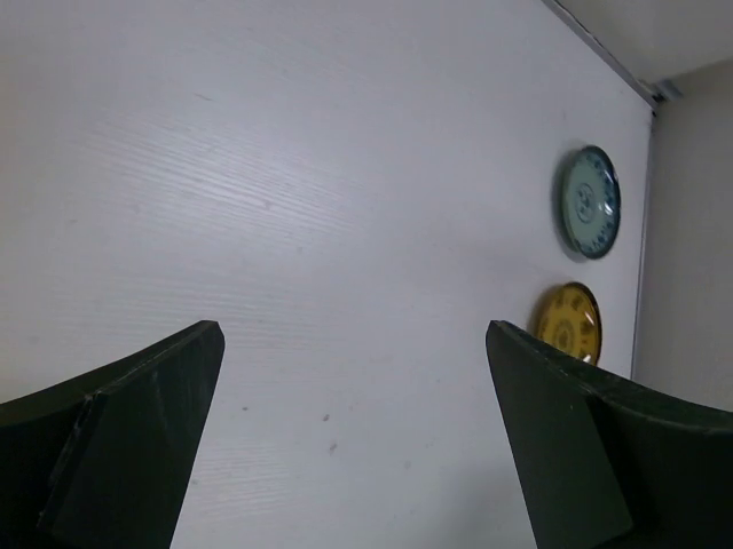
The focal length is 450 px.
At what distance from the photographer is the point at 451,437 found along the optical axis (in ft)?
1.48

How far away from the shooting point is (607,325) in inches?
25.64

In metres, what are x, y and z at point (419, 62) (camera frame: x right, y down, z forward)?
(0.046, -0.203, 0.412)

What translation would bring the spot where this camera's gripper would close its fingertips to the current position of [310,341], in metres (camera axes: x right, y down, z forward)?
(-0.040, 0.031, 0.200)

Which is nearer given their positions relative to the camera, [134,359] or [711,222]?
[134,359]

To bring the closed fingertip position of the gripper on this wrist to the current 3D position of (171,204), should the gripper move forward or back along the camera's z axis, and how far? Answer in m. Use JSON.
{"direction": "forward", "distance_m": 0.135}

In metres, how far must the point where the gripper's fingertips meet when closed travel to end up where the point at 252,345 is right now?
0.19

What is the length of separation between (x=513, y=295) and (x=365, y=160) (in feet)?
0.80

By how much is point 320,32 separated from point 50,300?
268 mm

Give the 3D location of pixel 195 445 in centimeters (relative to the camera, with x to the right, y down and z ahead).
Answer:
(-5.0, 4.8, 12.9)

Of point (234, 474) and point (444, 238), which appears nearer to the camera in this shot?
point (234, 474)

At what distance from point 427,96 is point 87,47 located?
275 mm

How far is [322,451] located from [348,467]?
3.3cm

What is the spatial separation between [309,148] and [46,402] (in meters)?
0.29

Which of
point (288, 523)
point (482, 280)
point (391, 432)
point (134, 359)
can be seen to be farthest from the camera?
point (482, 280)

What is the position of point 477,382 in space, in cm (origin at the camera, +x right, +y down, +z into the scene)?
(11.3, 10.7, 47.2)

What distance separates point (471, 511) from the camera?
471mm

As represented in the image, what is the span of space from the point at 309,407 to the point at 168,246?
16.0cm

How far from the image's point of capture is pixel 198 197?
29.5 cm

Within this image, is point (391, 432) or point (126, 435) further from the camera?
point (391, 432)

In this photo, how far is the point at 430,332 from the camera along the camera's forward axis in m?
0.43

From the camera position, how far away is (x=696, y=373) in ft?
2.28

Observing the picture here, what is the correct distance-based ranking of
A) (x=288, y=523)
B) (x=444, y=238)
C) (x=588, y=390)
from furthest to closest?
(x=444, y=238) → (x=288, y=523) → (x=588, y=390)

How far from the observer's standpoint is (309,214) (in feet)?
1.14

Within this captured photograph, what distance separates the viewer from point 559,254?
56.5 cm

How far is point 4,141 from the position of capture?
234 mm

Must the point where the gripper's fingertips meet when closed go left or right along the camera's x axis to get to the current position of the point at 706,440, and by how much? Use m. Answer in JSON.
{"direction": "right", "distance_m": 0.046}
